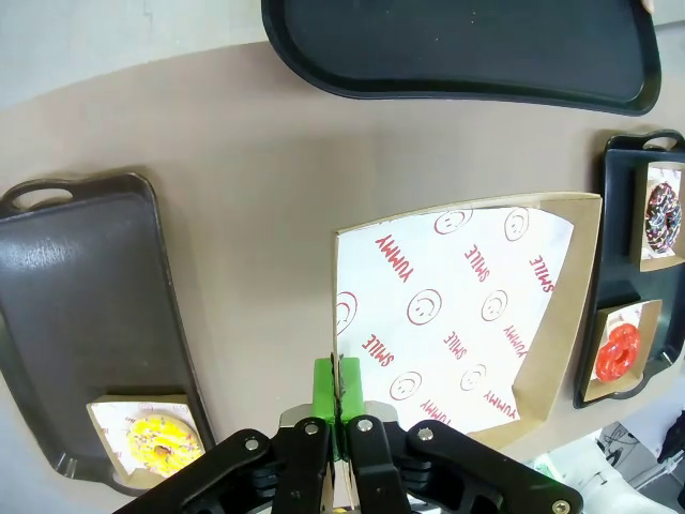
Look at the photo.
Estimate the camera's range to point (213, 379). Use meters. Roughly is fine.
0.40 meters.

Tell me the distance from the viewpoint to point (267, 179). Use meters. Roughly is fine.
0.35 meters.

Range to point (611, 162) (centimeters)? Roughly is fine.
39 centimeters.

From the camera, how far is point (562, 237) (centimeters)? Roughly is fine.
16 centimeters.

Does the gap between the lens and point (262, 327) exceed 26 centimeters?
Yes.

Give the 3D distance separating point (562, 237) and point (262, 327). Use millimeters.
305 millimeters.

